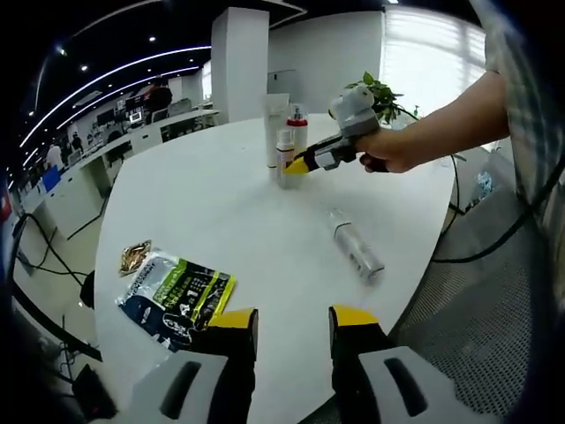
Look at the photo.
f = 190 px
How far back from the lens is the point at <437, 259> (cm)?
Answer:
Approx. 24.2 centimetres.
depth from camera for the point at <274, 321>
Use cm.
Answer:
Approx. 17.4 centimetres.
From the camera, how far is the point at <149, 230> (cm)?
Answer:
Approx. 27.1 centimetres.
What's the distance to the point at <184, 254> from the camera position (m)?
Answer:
Approx. 0.235 metres.
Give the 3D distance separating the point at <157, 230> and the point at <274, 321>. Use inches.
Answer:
Approx. 10.2 inches.
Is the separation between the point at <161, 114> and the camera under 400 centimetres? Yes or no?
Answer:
Yes.
